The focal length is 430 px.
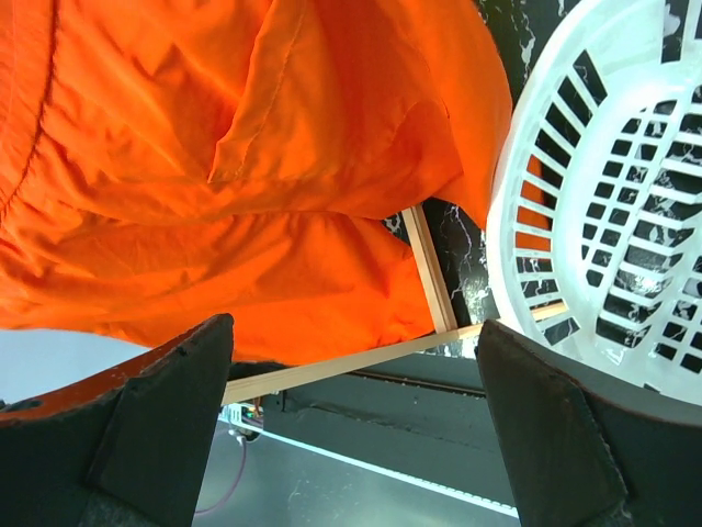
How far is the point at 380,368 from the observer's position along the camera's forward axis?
1.959 feet

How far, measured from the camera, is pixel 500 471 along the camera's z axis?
0.49 m

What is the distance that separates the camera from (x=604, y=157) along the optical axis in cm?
43.1

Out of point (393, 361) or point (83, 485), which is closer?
point (83, 485)

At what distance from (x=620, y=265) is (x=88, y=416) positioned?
47.0cm

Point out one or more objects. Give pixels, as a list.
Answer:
- shorts (252, 165)

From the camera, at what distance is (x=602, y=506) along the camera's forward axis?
0.07 metres

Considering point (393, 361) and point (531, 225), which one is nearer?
point (531, 225)

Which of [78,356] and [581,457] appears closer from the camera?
[581,457]

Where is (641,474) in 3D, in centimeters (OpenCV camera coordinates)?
(4.3, 3.1, 6.3)

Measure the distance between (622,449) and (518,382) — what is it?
0.04 metres

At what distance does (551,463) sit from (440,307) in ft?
1.36

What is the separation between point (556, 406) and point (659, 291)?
40.1 cm

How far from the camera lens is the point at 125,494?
0.08 metres

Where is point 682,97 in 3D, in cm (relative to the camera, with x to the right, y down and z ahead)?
(30.1, -15.7, 39.1)

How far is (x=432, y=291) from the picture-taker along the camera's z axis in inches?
19.96

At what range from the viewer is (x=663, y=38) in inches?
13.68

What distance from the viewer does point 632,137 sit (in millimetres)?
419
